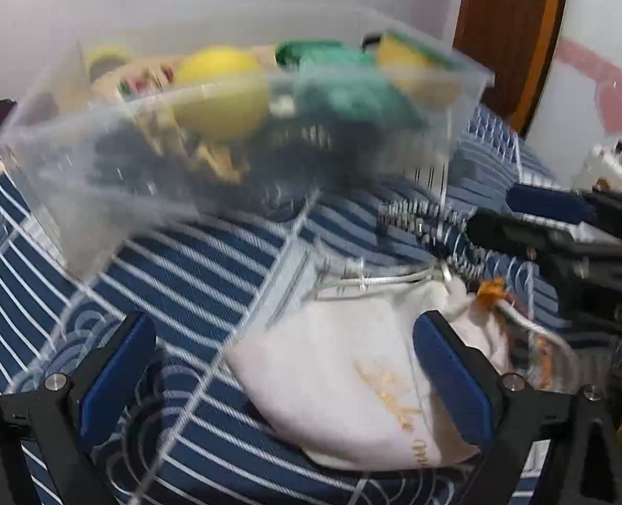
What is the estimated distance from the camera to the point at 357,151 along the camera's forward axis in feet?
0.53

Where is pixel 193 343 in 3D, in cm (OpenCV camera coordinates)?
(-4.7, 3.8, 12.2)

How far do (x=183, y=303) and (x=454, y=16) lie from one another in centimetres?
243.7

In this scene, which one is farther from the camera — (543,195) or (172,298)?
(543,195)

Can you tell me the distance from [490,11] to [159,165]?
2.24 meters

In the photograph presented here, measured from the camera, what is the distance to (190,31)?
19.6 centimetres

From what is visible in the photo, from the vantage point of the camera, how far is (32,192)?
0.10m

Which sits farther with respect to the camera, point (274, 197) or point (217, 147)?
point (274, 197)

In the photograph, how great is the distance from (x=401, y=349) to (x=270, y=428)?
2.25 inches

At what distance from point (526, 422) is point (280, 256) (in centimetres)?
12.1

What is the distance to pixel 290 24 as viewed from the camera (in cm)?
22.3

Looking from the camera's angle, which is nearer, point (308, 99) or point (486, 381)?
point (486, 381)

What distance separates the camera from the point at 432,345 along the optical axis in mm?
95

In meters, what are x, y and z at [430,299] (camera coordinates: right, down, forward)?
(0.045, 0.018, 0.115)

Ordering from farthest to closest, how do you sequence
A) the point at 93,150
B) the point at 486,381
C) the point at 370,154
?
the point at 370,154 → the point at 93,150 → the point at 486,381

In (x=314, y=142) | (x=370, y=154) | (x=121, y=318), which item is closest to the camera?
(x=121, y=318)

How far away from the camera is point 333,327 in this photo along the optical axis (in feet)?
0.34

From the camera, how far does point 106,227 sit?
13.1cm

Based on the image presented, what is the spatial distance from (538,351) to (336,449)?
0.13 metres

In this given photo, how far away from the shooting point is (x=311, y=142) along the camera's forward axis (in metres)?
0.14

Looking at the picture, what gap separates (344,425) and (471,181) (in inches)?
7.19

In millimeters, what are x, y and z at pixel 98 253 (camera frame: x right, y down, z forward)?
(-104, 2, 134)

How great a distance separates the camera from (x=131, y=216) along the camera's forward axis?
0.439 feet
